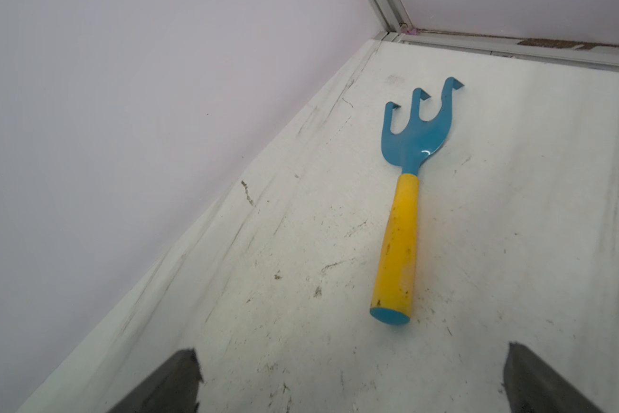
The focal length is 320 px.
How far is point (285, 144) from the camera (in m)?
0.448
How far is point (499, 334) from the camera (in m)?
0.171
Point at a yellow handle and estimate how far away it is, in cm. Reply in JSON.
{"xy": [395, 284], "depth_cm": 19.8}
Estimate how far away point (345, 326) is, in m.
0.227
